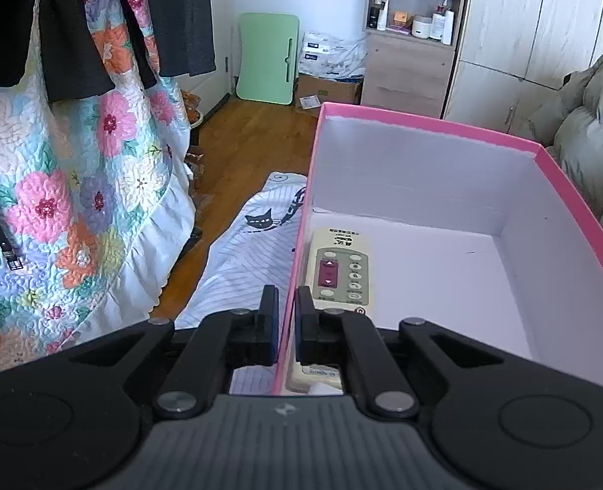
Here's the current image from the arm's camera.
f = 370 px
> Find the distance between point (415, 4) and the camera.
Estimated at 1580 mm.
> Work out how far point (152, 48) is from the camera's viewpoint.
Estimated at 783 mm.
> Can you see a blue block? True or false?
False.
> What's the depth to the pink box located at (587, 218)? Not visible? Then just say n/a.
I'd say 206 mm.
